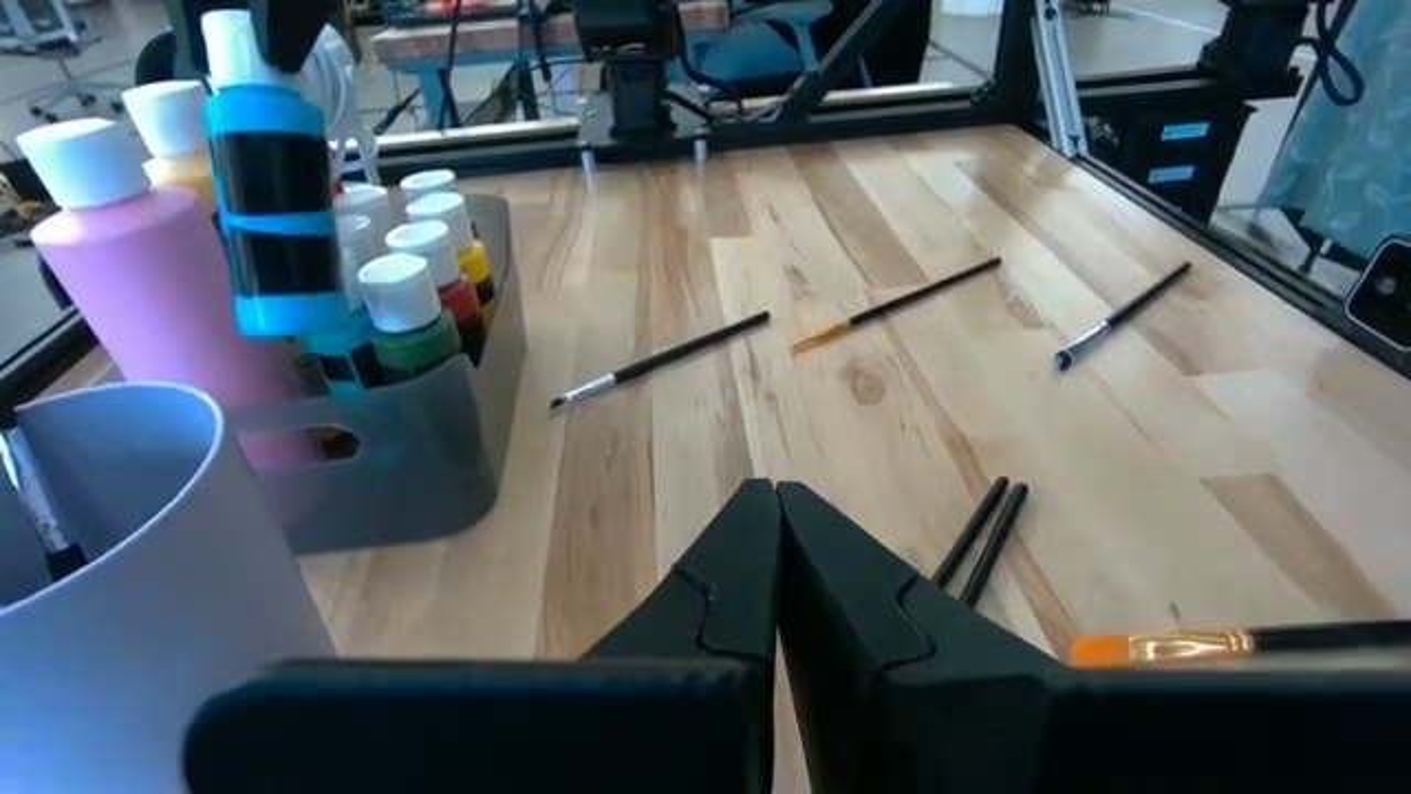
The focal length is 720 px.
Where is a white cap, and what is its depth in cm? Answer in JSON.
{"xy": [393, 276], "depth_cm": 27.1}
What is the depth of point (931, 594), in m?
0.070
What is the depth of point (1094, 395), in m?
0.344
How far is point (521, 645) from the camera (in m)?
0.255
